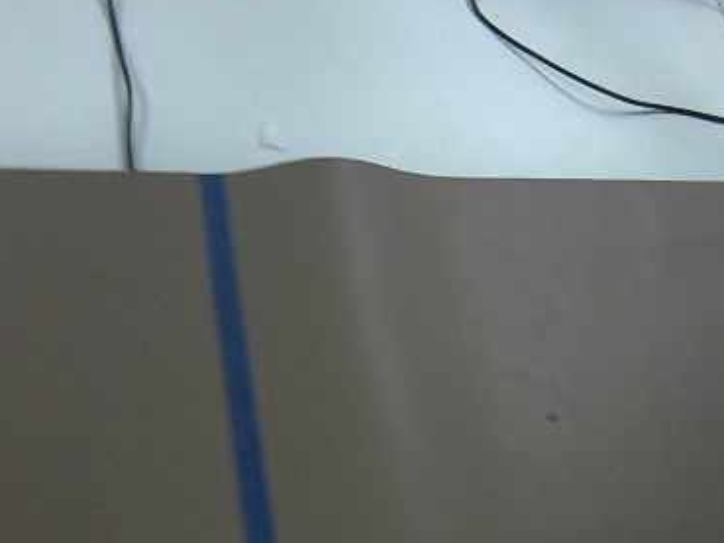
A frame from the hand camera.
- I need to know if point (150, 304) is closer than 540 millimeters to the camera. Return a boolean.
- true
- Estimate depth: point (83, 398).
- 340 millimeters
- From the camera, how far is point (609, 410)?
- 366 millimeters
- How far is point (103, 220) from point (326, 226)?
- 91 millimeters
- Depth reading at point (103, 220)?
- 384 millimeters
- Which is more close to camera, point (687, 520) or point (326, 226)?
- point (687, 520)
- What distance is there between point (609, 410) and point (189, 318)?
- 173 millimeters
